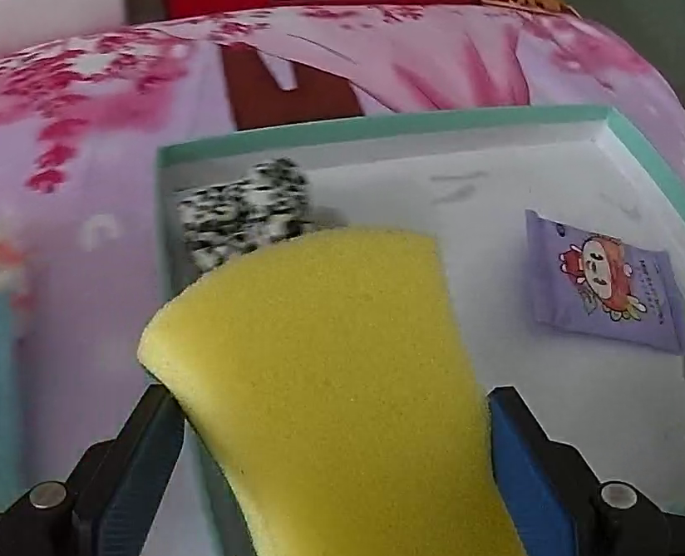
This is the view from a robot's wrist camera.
<question>Find the depth of the spot at pixel x=434, y=543. Measure in inches. No need to be exact. Tell me briefly.</question>
<answer>The spot at pixel x=434, y=543 sits about 4 inches away.</answer>
<question>Find the distance between the spot at pixel x=636, y=111 and the camera. Measure in inches. No need to be exact. Tell me briefly.</question>
<answer>Approximately 14 inches.</answer>
<question>Please report the distance between the lens and the spot at pixel x=618, y=452. Measure in inches. No need to be exact. Tell me briefly.</question>
<answer>Maybe 8 inches.</answer>
<question>Please tell me the depth of the spot at pixel x=1, y=401 as seen from the camera. Measure in inches. No need to be exact. Tell me briefly.</question>
<answer>Around 6 inches.</answer>
<question>Seen from the camera, which is farther off, the spot at pixel x=101, y=548 or the spot at pixel x=317, y=387? Tell me briefly.</question>
<answer>The spot at pixel x=317, y=387 is the more distant one.</answer>
<question>How far is the spot at pixel x=636, y=111 located from the spot at pixel x=386, y=45 (inches)? No need to be exact. Tell me briefly.</question>
<answer>Straight line: 9 inches.</answer>
<question>What distance is the spot at pixel x=386, y=45 from the camera at (inches)? No need to be exact. Tell me briefly.</question>
<answer>Its depth is about 14 inches.</answer>
